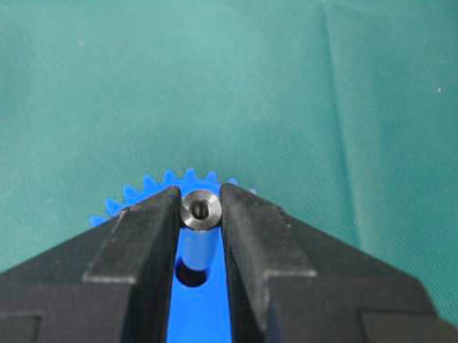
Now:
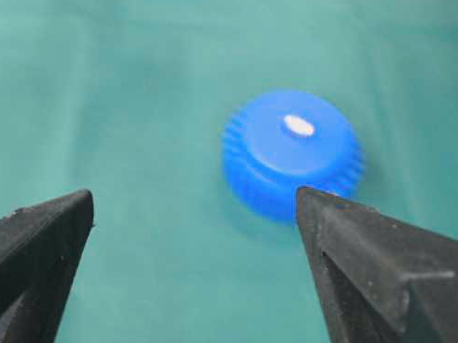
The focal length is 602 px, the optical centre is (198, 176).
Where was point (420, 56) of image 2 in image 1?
[409, 34]
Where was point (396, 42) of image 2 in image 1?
[372, 4]
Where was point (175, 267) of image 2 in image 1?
out of view
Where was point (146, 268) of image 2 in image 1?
out of view
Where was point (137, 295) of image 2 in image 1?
out of view
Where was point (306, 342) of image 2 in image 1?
out of view
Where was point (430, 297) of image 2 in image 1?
on the gripper
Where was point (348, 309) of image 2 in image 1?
on the gripper
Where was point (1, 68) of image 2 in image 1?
out of view
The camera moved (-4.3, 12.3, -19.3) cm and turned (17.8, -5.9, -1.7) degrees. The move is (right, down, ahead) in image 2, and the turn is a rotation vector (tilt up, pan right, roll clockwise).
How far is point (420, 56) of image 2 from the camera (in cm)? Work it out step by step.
Match in image 1: (409, 34)
Lens distortion: small
Without the rotation = (409, 34) rotated by (-17.8, 5.9, 1.7) degrees = (477, 229)
Shift in y = 229 − 56 = 173 px
Pixels from centre = 229 − 176 = 53 px
Depth = (focal length × move down − pixels from centre × move ahead) ÷ shift = (602 × 12.3 − 53 × (-19.3)) ÷ 173 = (7404.6 − (-1022.9)) ÷ 173 = 8427.5 ÷ 173 = 48.7 cm
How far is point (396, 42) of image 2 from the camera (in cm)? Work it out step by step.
Match in image 1: (372, 4)
Lens distortion: small
Without the rotation = (372, 4) rotated by (-17.8, 5.9, 1.7) degrees = (436, 199)
Shift in y = 199 − 42 = 157 px
Pixels from centre = 199 − 176 = 23 px
Depth = (focal length × move down − pixels from centre × move ahead) ÷ shift = (602 × 12.3 − 23 × (-19.3)) ÷ 157 = (7404.6 − (-443.9)) ÷ 157 = 7848.5 ÷ 157 = 50.0 cm
